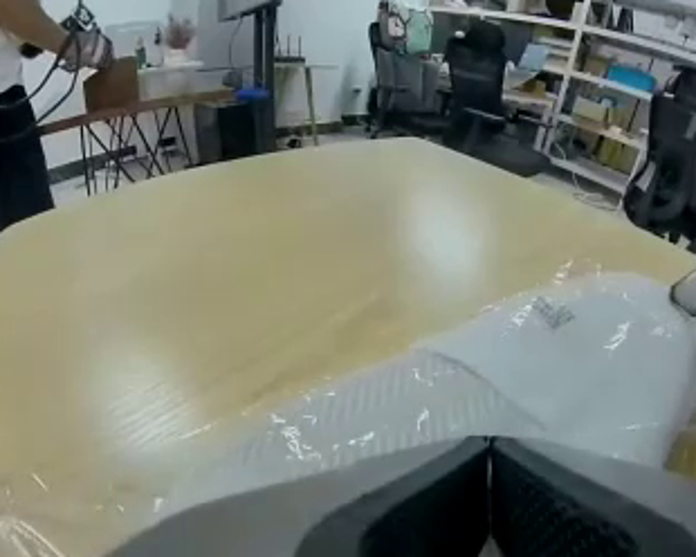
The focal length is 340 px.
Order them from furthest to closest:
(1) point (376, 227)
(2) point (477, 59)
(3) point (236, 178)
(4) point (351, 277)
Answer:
(2) point (477, 59), (3) point (236, 178), (1) point (376, 227), (4) point (351, 277)

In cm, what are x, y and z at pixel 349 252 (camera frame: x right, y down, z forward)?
(0.1, -2.0, 26.9)

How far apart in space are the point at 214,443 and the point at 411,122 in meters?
2.098

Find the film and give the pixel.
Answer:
(212, 432)

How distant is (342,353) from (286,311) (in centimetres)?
4.9

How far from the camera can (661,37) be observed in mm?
1763

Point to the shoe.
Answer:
(553, 353)

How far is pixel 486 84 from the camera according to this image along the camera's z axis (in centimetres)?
170.3

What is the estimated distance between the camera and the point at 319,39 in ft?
9.337

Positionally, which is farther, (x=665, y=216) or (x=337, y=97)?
(x=337, y=97)

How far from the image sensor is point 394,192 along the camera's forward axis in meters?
0.370

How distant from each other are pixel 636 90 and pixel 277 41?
9.880 ft

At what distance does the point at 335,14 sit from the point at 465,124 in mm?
2151

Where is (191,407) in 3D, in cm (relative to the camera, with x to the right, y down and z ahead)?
(-7.6, 5.8, 16.2)

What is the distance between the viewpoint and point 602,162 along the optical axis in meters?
2.782

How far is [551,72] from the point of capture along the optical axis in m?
2.482

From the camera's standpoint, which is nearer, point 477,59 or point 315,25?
point 477,59

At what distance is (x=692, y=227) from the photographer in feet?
3.451

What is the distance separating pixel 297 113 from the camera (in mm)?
3067
